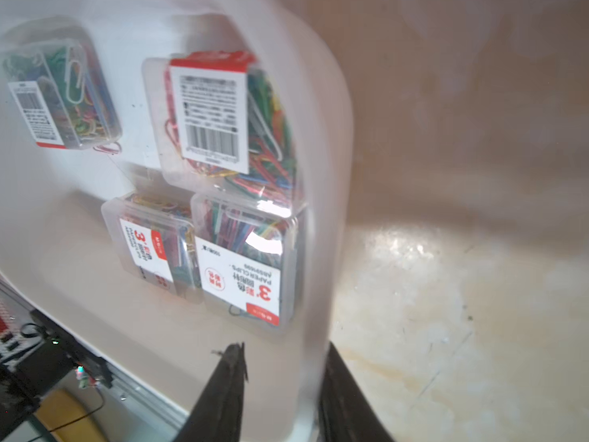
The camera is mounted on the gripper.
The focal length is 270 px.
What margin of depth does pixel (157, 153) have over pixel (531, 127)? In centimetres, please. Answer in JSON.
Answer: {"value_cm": 5.2}
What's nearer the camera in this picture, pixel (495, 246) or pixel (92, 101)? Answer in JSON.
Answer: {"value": "pixel (495, 246)"}
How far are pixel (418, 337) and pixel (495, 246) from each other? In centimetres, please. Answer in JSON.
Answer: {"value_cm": 5.6}
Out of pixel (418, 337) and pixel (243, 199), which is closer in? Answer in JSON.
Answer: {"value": "pixel (243, 199)"}
